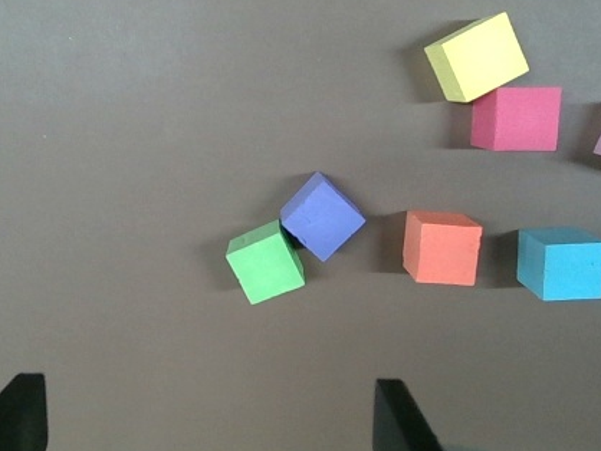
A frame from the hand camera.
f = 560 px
> How far off is the purple block at [324, 214] from whoever took this picture?
Around 55.2 cm
> At what distance from the camera does the sky blue block at [562, 262] appear?
Around 57.9 cm
> Would the orange block at [443, 247] be more than 140 cm from the camera in this shot?
No
> How far does the camera sit from the yellow block at [479, 56]?
Around 52.5 cm
> depth of the green cube at [263, 262]
Around 56.0 cm
> What's the distance from my viewpoint to the red block at [518, 119]?
Around 54.3 cm
